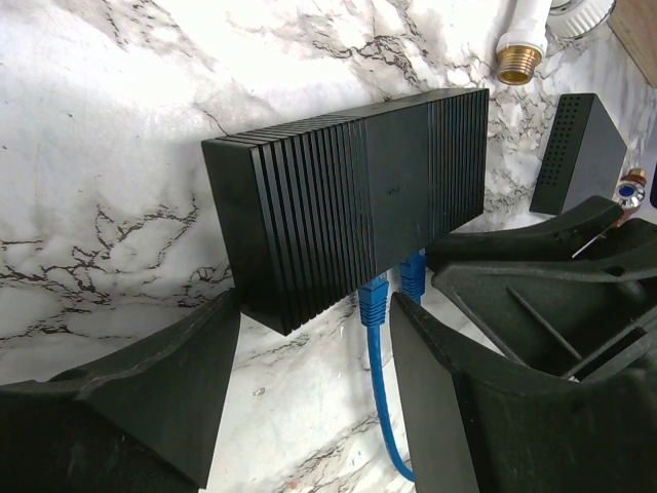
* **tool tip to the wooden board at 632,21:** 0.44 meters
